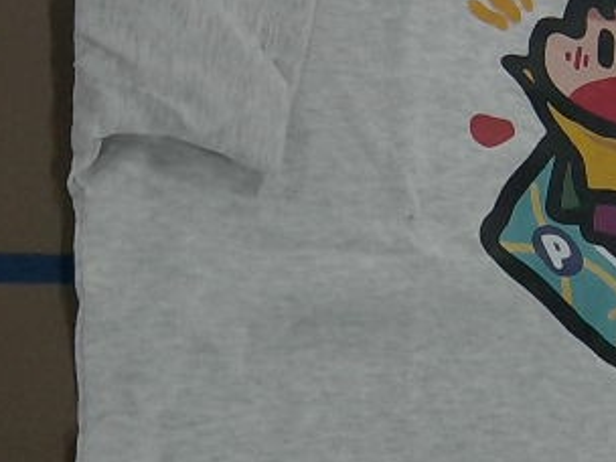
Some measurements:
The camera depth at pixel [542, 197] is 16.1in.
In camera coordinates, pixel [448, 400] has a depth of 14.4in.
Pixel [102, 292] and pixel [390, 157] sit about 5.1in from each other.
The distance from the camera to pixel [402, 102] is 15.2in.
